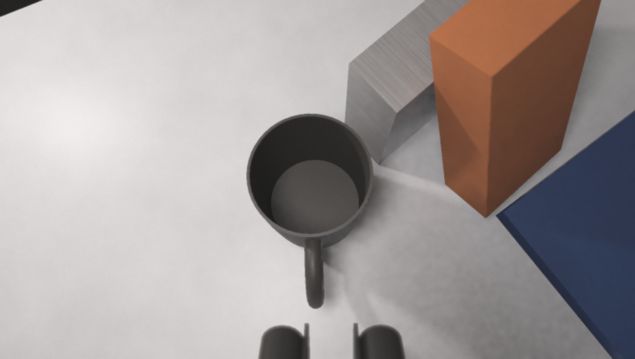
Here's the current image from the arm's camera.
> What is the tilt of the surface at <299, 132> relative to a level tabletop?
89 degrees.
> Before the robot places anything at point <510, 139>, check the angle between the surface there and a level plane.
70 degrees.
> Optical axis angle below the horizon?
77 degrees.
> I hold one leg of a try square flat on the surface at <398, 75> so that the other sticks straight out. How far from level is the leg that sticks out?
90 degrees.
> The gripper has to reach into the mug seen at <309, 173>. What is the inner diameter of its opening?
6.7 cm.
